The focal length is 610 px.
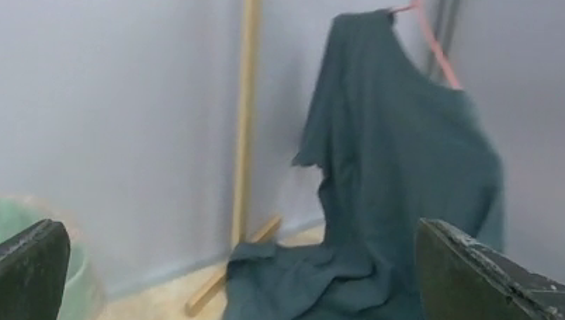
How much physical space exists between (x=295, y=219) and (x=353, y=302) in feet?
0.871

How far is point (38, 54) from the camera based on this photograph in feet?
2.336

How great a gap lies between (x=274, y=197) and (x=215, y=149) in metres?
0.169

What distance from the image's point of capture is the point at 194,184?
945 millimetres

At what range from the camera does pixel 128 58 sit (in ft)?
2.579

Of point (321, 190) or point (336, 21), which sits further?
point (321, 190)

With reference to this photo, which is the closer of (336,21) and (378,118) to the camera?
(378,118)

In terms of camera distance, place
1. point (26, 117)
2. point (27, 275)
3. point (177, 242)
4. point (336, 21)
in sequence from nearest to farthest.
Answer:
point (27, 275), point (26, 117), point (336, 21), point (177, 242)

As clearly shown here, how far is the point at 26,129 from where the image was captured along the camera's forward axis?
74.3 cm

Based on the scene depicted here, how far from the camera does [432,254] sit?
139 millimetres

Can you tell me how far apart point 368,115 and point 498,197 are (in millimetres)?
255

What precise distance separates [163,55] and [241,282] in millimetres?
362

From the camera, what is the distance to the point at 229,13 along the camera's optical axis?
85.0 centimetres

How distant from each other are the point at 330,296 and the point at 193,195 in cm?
26.2

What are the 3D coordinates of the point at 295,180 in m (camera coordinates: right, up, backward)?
(0.022, -0.036, -1.079)

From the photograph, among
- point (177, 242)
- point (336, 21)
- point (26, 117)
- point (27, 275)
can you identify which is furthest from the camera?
point (177, 242)

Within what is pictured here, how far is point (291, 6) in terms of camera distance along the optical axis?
914 mm

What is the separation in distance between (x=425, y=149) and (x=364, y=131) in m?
0.143

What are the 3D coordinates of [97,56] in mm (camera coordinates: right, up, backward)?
(-236, 132, -759)

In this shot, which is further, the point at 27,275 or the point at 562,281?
the point at 562,281

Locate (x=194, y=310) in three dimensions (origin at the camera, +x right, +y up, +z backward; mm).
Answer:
(-130, -223, -890)

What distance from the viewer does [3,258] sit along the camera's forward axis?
11.1cm

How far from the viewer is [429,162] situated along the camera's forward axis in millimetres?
683
